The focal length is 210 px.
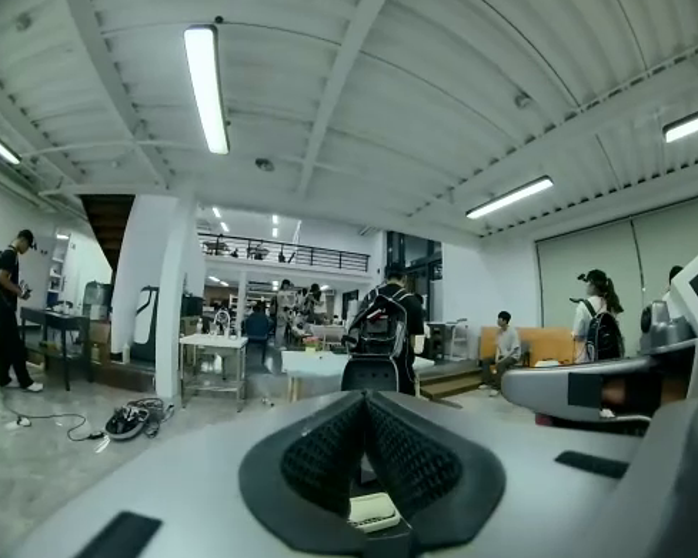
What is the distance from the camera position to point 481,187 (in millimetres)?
2629

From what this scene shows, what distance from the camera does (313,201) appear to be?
325.2 centimetres

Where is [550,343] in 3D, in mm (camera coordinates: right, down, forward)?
(3432, 1084, 2756)

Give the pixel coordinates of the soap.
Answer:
(371, 510)

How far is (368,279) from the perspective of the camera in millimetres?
6306

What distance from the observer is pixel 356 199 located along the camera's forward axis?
334.8cm

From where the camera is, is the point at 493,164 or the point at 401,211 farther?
the point at 401,211

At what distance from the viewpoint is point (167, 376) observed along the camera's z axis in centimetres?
221.8

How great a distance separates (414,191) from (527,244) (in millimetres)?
2758

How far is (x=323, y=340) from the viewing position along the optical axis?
3.702 metres

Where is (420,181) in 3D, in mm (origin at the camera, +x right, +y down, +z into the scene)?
(969, -1350, 2760)

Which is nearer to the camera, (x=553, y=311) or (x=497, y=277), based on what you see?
(x=553, y=311)

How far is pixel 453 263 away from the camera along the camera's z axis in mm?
5079

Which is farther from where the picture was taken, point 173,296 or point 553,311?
point 553,311

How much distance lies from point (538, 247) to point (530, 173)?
2.086 m

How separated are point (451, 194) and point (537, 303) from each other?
268.1 centimetres

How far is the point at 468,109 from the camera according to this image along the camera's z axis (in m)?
1.511

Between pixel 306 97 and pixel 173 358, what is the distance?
3.322 metres
